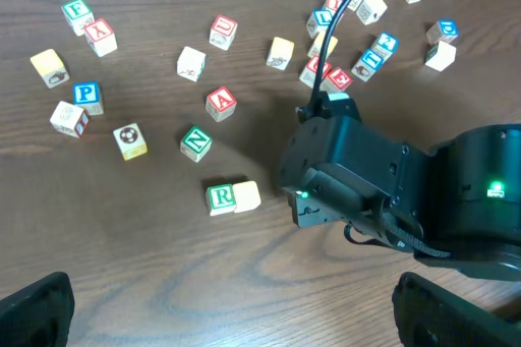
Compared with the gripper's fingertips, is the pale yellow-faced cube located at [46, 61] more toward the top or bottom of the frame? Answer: top
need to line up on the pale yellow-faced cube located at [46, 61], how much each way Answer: 22.9 cm left; 2.0 cm up
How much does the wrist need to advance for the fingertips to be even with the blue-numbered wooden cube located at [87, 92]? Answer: approx. 33.6 cm
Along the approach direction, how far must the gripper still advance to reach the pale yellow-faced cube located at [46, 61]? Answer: approx. 35.7 cm
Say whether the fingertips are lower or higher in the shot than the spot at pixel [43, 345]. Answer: higher
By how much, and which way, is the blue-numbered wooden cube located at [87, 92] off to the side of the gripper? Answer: 17.6 cm left
